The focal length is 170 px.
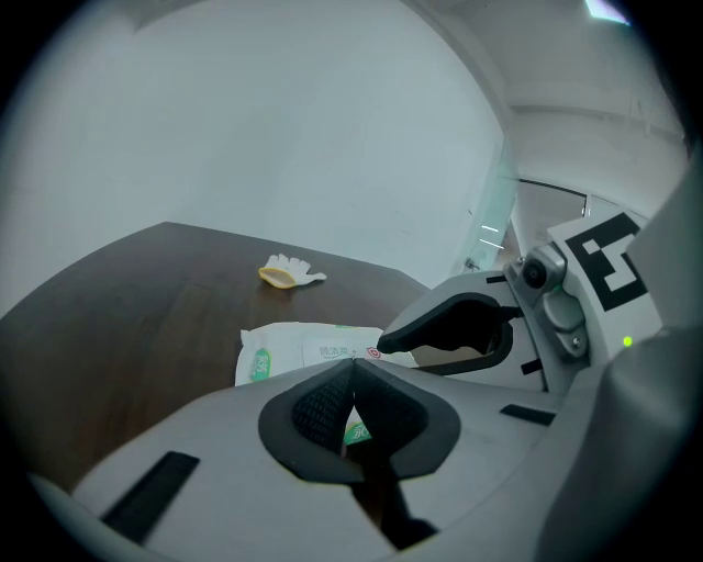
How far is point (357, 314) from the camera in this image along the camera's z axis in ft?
1.109

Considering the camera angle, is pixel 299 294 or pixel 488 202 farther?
pixel 488 202

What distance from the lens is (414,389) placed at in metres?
0.062

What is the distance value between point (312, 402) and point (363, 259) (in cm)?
88.0

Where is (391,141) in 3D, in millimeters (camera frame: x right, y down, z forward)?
(196, -717, 700)

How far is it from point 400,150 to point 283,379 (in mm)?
1045

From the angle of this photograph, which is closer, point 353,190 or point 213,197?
point 213,197

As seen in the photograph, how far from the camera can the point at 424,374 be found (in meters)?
0.075

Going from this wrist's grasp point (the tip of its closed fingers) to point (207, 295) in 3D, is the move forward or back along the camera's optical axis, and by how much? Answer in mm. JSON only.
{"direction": "forward", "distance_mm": 102}

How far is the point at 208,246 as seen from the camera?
372 mm

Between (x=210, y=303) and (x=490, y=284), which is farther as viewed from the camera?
(x=210, y=303)

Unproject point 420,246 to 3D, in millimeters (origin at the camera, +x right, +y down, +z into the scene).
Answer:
(472, -236, 1119)

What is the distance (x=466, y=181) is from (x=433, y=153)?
1.638ft

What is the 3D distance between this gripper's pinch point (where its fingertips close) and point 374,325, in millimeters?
217

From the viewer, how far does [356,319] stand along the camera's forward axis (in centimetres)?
31.7

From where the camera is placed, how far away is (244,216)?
0.565m

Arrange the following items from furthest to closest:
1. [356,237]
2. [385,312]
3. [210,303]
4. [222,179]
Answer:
[356,237] > [222,179] > [385,312] > [210,303]

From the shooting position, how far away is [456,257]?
1436 mm

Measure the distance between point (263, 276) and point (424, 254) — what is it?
1136mm

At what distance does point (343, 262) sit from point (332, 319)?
17.55 inches

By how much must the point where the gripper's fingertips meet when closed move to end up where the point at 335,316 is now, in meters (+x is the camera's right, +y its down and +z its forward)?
(-0.041, 0.016, 0.193)

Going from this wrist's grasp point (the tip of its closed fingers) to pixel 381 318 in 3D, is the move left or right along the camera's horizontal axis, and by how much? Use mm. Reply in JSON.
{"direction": "right", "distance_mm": 54}

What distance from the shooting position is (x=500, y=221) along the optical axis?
1.716 metres

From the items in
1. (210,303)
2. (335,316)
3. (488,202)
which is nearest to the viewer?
(210,303)

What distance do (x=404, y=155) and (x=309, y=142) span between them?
526mm

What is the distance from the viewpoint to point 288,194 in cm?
61.2

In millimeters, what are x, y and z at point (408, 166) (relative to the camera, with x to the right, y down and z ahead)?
(308, -642, 808)
